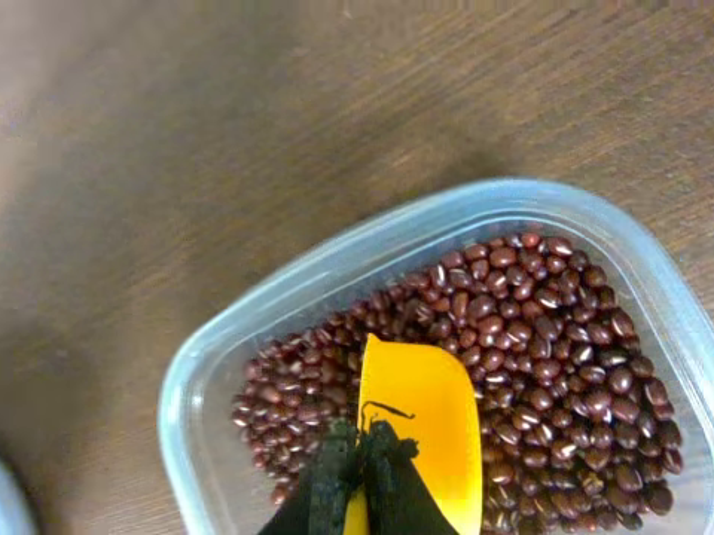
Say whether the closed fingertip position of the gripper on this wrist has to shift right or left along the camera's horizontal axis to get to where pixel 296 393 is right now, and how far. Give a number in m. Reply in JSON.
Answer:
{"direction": "left", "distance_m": 0.023}

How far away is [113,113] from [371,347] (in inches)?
8.67

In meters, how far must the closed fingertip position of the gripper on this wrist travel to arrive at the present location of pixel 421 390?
0.03

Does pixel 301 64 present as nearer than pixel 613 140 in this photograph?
No

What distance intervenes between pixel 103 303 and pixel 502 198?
0.24m

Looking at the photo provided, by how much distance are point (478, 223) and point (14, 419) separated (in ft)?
1.07

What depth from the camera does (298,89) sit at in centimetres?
22.2

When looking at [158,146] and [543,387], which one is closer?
[543,387]

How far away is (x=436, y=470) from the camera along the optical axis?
11.2 centimetres

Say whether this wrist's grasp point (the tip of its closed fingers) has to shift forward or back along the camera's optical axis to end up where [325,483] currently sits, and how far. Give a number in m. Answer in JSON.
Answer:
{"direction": "back", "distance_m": 0.028}

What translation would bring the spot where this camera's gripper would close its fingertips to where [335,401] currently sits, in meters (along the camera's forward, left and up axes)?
(0.076, 0.009, -0.013)

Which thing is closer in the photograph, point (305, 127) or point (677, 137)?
point (677, 137)

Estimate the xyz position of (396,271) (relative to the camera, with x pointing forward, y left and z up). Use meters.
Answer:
(0.153, -0.013, -0.001)

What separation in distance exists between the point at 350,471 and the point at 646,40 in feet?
0.58

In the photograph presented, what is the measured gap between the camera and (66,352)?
11.28 inches

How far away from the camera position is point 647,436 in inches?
5.15

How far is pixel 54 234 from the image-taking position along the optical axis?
28.8 cm

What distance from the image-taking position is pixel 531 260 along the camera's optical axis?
0.460 ft

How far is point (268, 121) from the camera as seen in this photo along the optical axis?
0.748ft

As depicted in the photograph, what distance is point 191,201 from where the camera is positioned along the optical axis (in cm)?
24.7

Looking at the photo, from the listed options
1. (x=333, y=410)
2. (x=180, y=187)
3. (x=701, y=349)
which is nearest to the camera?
(x=701, y=349)

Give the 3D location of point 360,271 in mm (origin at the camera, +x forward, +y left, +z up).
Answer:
(138, -1, -1)

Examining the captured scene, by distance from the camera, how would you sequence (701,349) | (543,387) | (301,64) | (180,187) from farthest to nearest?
(180,187), (301,64), (543,387), (701,349)

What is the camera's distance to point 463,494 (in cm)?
11.1

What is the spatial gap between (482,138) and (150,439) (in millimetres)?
228

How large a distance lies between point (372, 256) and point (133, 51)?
0.21m

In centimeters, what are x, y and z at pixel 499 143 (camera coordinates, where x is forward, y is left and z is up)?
(18.8, -5.6, 4.9)
